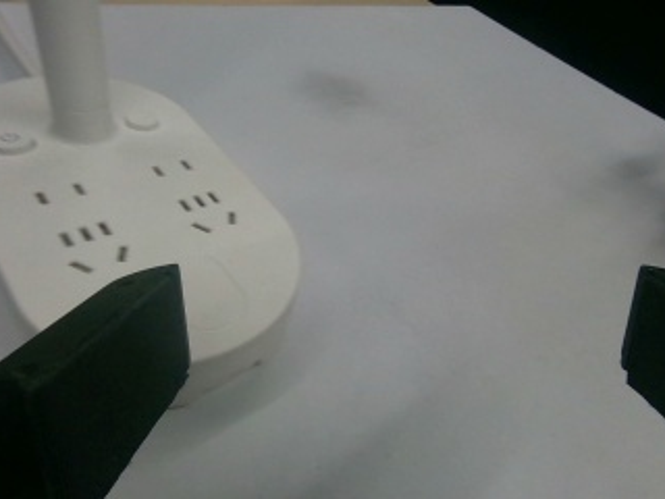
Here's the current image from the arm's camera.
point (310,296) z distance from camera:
21.3 cm
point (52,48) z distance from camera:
17.3 cm
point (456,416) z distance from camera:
18.6 cm
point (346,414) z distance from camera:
17.7 cm
